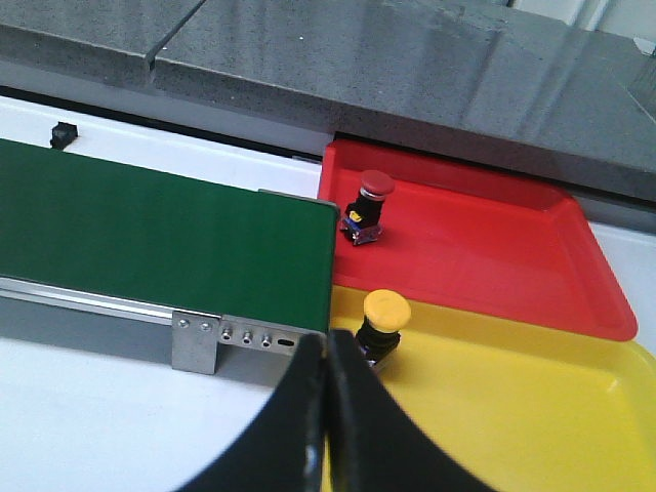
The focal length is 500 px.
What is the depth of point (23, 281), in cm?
34.5
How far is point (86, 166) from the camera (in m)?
0.443
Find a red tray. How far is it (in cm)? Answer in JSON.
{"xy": [475, 240], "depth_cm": 58.8}
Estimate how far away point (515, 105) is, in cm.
67.7
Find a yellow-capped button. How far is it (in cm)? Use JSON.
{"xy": [387, 313], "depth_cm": 38.1}
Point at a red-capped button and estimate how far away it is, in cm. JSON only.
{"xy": [376, 181], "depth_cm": 50.5}
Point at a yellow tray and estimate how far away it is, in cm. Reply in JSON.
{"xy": [540, 409], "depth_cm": 43.0}
